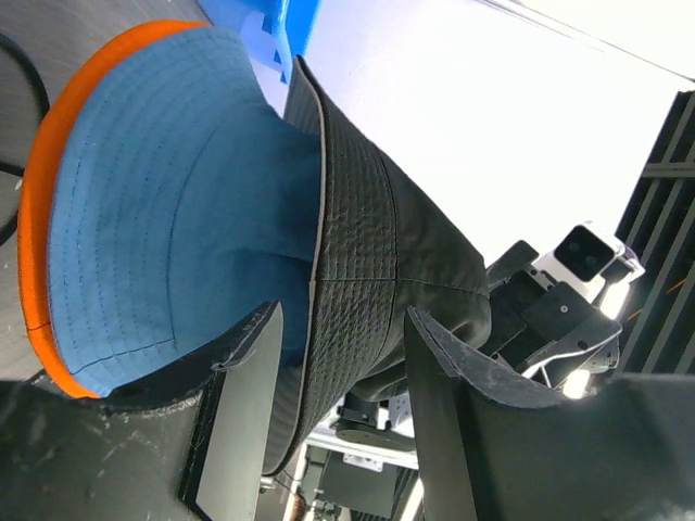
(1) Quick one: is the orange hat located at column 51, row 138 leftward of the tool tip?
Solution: Yes.
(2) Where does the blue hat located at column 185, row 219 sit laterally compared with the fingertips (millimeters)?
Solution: Best guess: 75 mm left.
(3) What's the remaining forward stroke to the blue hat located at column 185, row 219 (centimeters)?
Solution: 6.1 cm.
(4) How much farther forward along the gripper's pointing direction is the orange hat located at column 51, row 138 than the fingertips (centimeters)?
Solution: Around 7.3 cm to go.
